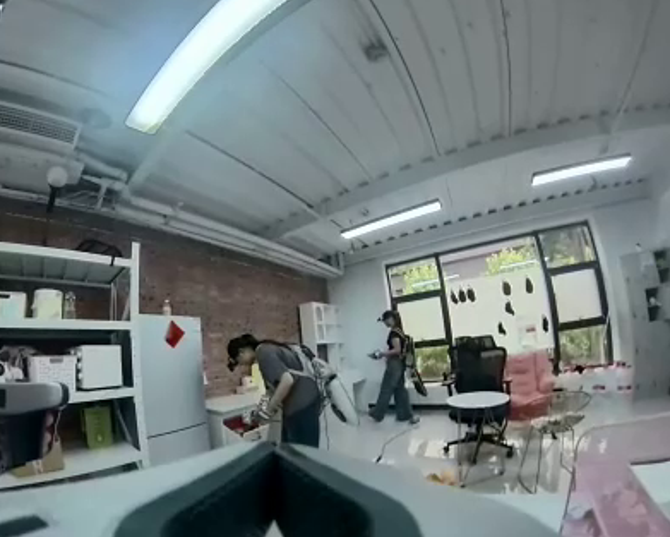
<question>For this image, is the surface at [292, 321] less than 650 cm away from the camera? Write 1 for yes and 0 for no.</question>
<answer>1</answer>
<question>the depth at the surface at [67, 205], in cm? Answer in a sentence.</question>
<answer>From the viewpoint of this photo, the surface at [67, 205] is 143.1 cm away.</answer>
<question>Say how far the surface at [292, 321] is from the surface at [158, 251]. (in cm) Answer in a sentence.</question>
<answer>The straight-line distance between the surface at [292, 321] and the surface at [158, 251] is 225.2 cm.</answer>
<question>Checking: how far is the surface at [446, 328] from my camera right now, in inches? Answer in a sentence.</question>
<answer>In camera coordinates, the surface at [446, 328] has a depth of 169.5 in.</answer>
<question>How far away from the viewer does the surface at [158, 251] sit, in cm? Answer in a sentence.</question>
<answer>The depth of the surface at [158, 251] is 226.2 cm.</answer>
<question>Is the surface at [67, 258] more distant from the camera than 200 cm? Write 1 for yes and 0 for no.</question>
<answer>0</answer>
